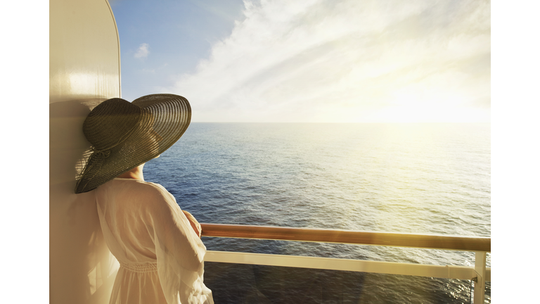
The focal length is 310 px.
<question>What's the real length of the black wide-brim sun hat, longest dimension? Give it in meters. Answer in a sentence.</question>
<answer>I make the black wide-brim sun hat about 0.453 meters.</answer>
